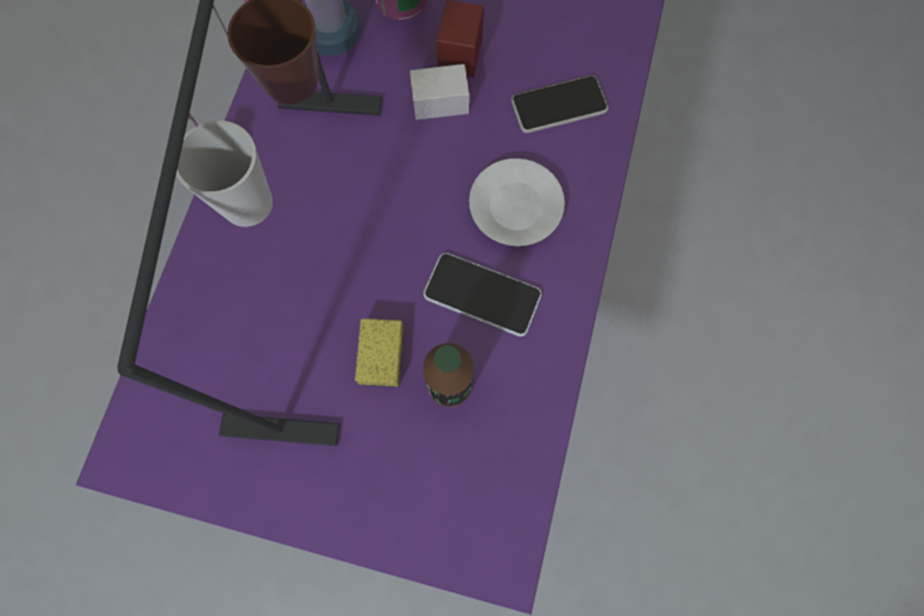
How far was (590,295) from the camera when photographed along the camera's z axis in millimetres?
977

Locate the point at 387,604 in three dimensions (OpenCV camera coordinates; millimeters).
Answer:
(-176, 700, 1590)

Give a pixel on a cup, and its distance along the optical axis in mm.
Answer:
(277, 43), 694 mm

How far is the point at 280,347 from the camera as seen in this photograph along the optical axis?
95.4cm

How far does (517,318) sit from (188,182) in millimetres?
506

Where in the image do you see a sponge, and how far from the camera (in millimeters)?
(379,352), 916 millimeters

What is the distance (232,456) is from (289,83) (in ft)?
1.680

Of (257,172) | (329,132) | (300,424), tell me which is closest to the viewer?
(257,172)

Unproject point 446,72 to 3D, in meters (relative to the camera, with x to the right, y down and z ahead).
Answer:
(-0.024, -0.355, 1.017)

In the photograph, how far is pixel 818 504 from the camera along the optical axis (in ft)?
5.429

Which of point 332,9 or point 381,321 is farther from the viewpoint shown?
point 332,9

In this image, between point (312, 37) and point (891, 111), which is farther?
point (891, 111)

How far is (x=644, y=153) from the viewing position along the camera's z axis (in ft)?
6.292

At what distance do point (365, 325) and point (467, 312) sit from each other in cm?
14.6

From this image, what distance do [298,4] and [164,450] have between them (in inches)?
23.91

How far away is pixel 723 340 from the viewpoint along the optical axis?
69.61 inches

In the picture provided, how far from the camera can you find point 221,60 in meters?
1.999

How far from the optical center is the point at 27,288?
180.3cm

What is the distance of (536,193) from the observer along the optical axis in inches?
40.02
